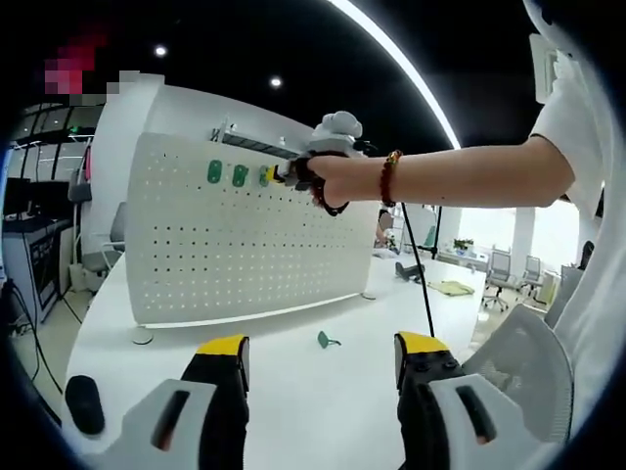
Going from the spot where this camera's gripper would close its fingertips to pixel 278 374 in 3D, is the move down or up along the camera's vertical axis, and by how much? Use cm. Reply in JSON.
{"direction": "down", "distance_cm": 16.9}

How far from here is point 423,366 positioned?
0.069 meters

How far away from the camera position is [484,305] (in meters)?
2.725

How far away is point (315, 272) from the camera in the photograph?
55.7 cm

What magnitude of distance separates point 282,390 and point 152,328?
28.9cm

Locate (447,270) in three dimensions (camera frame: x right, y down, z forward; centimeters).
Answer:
(102.0, 24.2, 139.1)

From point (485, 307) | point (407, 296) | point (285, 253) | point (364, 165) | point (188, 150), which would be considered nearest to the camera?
point (364, 165)

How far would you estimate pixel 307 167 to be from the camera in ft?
0.974

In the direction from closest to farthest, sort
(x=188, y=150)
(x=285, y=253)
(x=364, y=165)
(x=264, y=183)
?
1. (x=364, y=165)
2. (x=188, y=150)
3. (x=264, y=183)
4. (x=285, y=253)

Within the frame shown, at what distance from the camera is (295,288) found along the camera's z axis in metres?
0.523

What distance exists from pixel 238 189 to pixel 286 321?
1.044ft

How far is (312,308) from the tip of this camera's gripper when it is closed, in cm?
45.6

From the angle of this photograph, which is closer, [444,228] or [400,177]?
[400,177]

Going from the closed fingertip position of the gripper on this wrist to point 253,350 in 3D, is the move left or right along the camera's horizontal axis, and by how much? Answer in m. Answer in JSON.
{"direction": "left", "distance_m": 0.117}

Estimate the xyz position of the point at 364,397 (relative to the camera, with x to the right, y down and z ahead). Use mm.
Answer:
(71, 242, 246)

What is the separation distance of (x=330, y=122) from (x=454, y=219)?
5.859 metres

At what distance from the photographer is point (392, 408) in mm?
217

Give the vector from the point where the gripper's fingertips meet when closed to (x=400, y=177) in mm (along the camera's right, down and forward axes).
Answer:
(84, -112, 63)

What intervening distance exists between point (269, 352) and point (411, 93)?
3.391m

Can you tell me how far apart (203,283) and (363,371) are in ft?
1.138

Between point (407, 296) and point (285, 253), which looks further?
point (407, 296)

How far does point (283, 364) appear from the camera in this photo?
30.9 cm

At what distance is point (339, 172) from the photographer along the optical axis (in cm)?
24.4

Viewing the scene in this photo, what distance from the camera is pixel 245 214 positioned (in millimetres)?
398

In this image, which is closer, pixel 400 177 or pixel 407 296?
pixel 400 177

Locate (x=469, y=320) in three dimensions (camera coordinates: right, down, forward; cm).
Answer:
(51.7, 27.5, 52.5)

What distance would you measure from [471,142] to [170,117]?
5.208 m
